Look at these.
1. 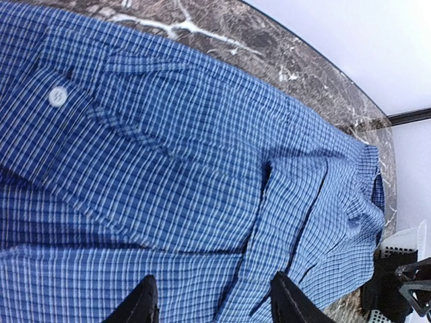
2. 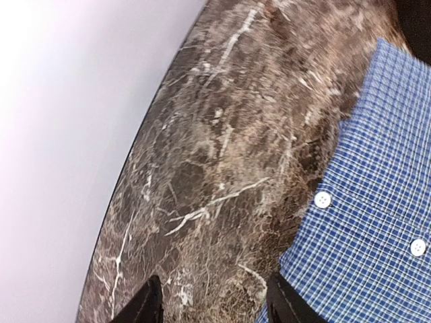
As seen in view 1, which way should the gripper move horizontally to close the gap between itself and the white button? Left.
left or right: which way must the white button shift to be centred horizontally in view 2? Left.
